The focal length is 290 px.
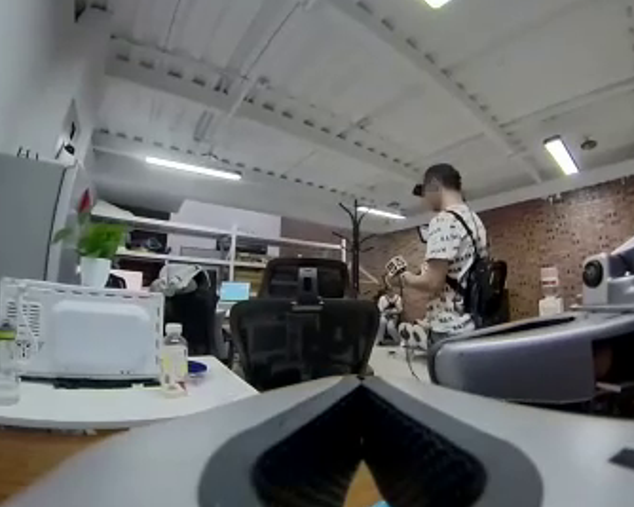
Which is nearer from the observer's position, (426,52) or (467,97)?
(426,52)

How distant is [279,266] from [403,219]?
4250mm

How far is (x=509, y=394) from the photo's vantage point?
0.349 feet

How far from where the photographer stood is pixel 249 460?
58mm

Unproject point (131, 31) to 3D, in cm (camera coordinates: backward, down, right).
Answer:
(-164.8, -163.9, -145.9)

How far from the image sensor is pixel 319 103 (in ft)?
8.586

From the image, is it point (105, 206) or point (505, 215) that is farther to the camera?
point (505, 215)

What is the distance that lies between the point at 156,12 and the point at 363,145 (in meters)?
2.572

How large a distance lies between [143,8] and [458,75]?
2.512 m

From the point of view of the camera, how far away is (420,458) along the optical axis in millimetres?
70

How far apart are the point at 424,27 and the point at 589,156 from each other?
125.94 inches

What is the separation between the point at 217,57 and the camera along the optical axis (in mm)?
2012

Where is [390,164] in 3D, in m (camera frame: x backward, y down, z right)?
(-3.688, -1.218, 0.985)

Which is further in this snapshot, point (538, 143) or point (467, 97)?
point (538, 143)

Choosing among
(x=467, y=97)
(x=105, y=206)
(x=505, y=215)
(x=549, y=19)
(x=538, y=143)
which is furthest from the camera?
(x=505, y=215)

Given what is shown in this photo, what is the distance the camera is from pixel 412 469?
73 mm

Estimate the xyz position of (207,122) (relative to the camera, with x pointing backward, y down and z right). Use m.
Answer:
(-2.924, -1.429, -1.234)

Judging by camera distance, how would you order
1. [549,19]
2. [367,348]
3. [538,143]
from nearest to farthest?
[367,348] < [549,19] < [538,143]

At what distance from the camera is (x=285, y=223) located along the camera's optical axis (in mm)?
4346

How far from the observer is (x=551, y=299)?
3.203 meters

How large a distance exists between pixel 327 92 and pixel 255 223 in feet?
7.713

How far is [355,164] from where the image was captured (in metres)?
3.813

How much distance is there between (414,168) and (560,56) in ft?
8.085
